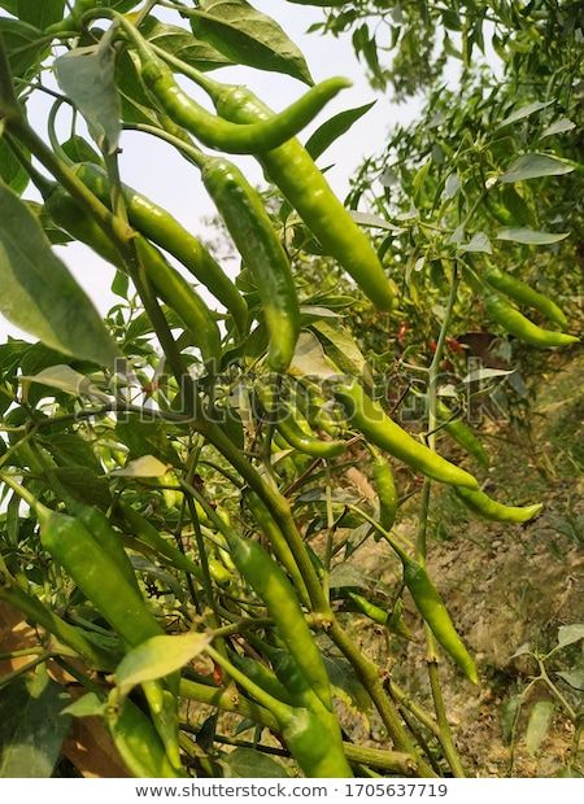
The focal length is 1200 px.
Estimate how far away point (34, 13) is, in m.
0.475
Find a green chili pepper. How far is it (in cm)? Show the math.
Position in the image: (109, 603)
Edge pixels: (39, 505), (177, 764)
Apparent span = √((177 - 39)² + (764 - 505)²) = 293 px
Physical span ≈ 11.2 cm
Depth = focal length × physical span / apparent span = 1200 × 11.2 / 293 = 45.9 cm
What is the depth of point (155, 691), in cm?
45.9
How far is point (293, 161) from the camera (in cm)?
45.1
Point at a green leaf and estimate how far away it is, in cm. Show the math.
Position in the image: (94, 90)
Edge pixels: (82, 48), (112, 152)
Apparent span = √((112 - 82)² + (152 - 48)²) = 108 px
Physical span ≈ 3.6 cm
Depth = focal length × physical span / apparent span = 1200 × 3.6 / 108 = 40.0 cm
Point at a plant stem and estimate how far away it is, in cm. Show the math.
Position in the image: (425, 527)
Edge pixels: (456, 266), (456, 776)
Apparent span = 776 - 266 = 510 px
Physical span ≈ 25.9 cm
Depth = focal length × physical span / apparent span = 1200 × 25.9 / 510 = 60.9 cm
